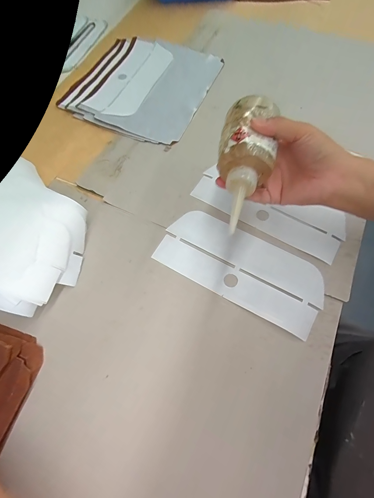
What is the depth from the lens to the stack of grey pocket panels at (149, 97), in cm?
50.3
